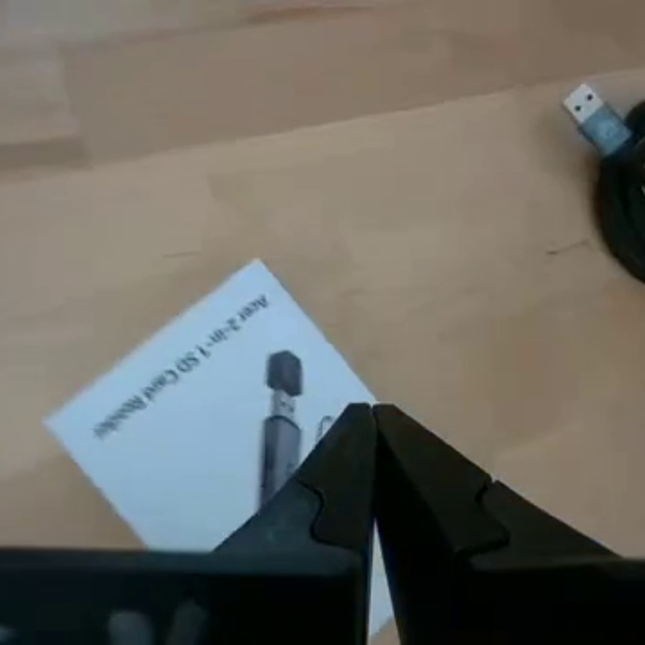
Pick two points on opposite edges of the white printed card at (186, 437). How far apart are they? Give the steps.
Actual size ≈ 8.3 cm
Endpoints: (110, 499), (320, 331)
Size in the image = √((320 - 110)² + (499 - 331)²) = 269 px
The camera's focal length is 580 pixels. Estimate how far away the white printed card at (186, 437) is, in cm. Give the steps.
Depth = focal length × actual size / size in the image = 580 × 8.3 / 269 = 17.9 cm
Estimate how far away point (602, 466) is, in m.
0.231
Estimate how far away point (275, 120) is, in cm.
22.3
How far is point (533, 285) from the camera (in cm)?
23.8
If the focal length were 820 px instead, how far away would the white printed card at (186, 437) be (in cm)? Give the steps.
Depth = focal length × actual size / size in the image = 820 × 8.3 / 269 = 25.3 cm
